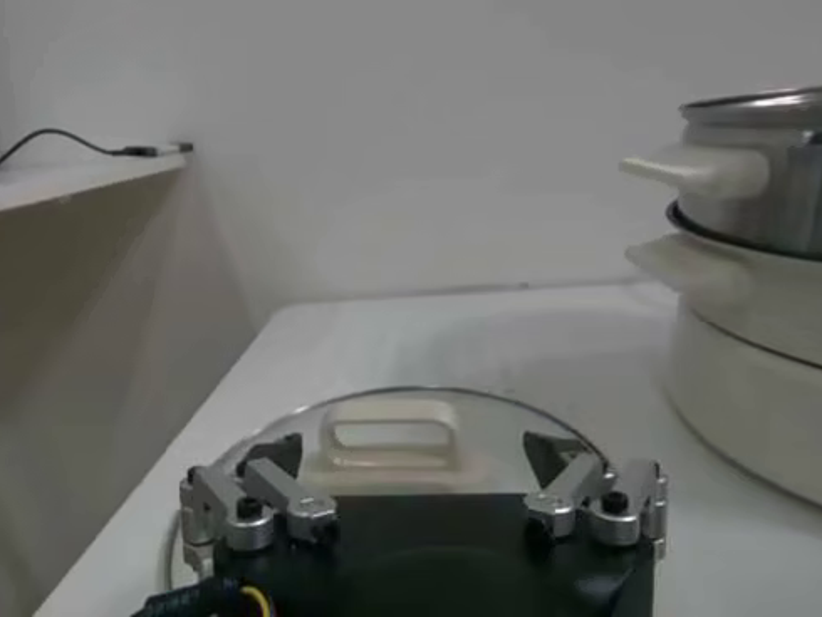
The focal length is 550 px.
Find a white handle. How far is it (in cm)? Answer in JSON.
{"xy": [710, 171], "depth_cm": 28.8}
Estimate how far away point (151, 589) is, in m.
0.309
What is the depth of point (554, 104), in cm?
63.5
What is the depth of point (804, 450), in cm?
29.7
